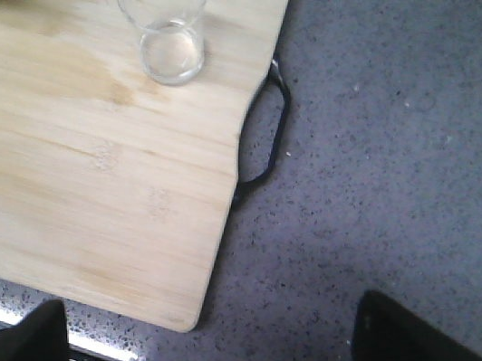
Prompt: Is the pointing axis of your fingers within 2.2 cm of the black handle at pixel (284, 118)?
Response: no

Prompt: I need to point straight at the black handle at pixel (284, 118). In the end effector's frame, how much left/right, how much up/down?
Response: right 4.9 cm; up 2.2 cm

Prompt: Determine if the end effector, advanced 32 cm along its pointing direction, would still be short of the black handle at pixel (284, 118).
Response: no

